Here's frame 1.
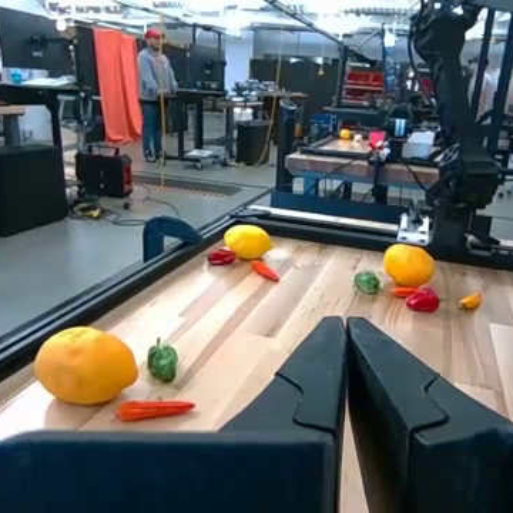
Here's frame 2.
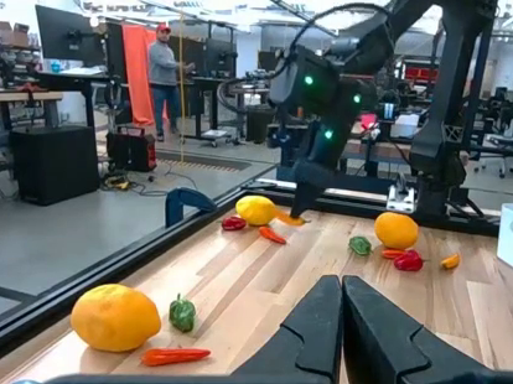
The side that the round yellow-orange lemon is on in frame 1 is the left.
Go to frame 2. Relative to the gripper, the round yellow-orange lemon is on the left.
